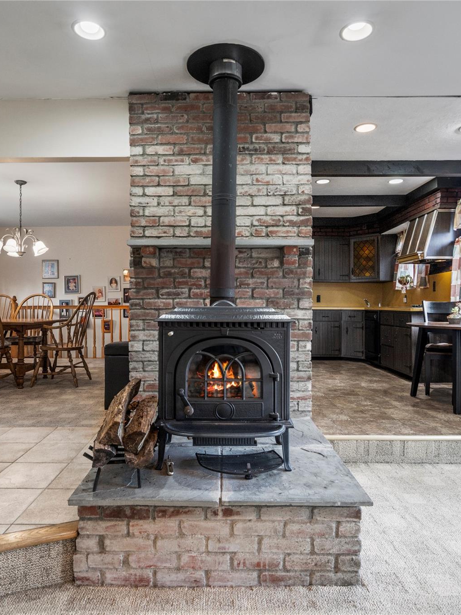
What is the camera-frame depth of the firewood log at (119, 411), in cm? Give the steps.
Edges: (130, 380), (108, 445)
Real size across the view ≈ 32.9 cm
Size in pixels = √((130 − 108)² + (445 − 380)²) = 69 px
Focal length ≈ 410 px
Depth = focal length × real size / size in pixels = 410 × 32.9 / 69 = 195.5 cm
